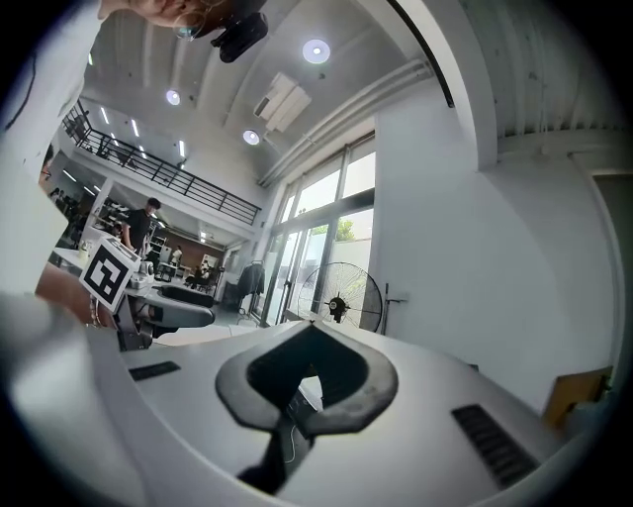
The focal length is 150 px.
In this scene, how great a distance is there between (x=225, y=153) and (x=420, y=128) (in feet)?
22.022

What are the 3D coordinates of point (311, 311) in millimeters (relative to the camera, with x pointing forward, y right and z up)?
(2293, -28, -1006)

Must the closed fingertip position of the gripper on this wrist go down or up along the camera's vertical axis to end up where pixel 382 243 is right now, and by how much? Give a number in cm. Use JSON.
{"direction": "up", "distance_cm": 11.5}

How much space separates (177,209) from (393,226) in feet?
20.864

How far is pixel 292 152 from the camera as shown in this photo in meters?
4.385

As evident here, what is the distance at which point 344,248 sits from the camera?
7.937 feet

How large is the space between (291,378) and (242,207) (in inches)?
254.13

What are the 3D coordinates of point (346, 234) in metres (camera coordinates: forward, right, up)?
(2.495, 0.577, 0.252)

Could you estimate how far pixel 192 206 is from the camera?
4.411 metres

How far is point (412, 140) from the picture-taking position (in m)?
1.544

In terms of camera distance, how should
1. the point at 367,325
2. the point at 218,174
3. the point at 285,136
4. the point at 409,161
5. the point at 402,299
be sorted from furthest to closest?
the point at 218,174
the point at 285,136
the point at 409,161
the point at 367,325
the point at 402,299

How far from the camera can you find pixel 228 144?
512.3 centimetres

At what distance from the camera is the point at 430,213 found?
3.888 feet

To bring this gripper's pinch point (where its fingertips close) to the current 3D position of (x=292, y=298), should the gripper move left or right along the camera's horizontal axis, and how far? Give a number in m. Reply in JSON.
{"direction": "left", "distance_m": 0.410}

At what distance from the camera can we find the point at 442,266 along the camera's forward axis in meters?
0.987

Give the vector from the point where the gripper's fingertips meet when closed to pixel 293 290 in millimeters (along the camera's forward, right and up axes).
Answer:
(2894, -397, -809)

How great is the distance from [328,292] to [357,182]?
7.039ft

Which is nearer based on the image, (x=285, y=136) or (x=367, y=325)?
(x=367, y=325)

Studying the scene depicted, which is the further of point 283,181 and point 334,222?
point 283,181

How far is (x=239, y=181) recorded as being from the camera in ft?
18.204

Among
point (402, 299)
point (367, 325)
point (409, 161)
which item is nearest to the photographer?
point (402, 299)

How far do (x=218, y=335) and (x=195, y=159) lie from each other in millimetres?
6256

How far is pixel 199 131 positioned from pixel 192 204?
10.877 ft

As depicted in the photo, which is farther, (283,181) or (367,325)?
(283,181)

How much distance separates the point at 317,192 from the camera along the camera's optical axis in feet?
12.402

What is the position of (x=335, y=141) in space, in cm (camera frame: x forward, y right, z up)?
(340.1, 60.5, 283.4)

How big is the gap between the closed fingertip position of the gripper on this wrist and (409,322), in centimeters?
135.3
